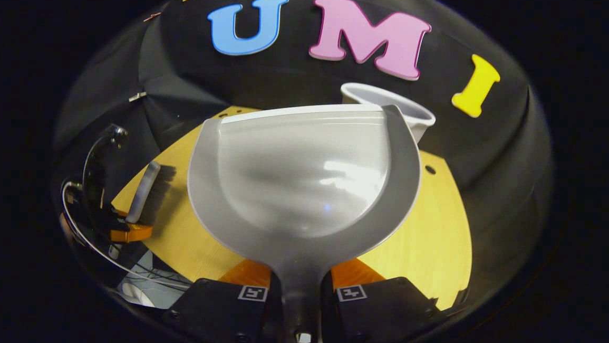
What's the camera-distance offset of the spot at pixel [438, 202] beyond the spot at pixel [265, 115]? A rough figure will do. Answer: Subtracting the depth of the spot at pixel [265, 115] from that of the spot at pixel [438, 202] gives 20 centimetres.
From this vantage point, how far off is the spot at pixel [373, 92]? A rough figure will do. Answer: The range from the camera to the spot at pixel [373, 92] is 38 centimetres.
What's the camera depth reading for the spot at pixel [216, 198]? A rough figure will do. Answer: The spot at pixel [216, 198] is at a depth of 13 centimetres.
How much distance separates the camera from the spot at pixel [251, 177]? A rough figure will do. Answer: The scene depth at the spot at pixel [251, 177] is 15 centimetres.
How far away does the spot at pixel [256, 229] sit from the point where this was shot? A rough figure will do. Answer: The range from the camera to the spot at pixel [256, 229] is 13 centimetres.
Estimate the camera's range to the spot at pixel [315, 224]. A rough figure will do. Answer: As far as I can tell, the spot at pixel [315, 224] is 13 centimetres from the camera.
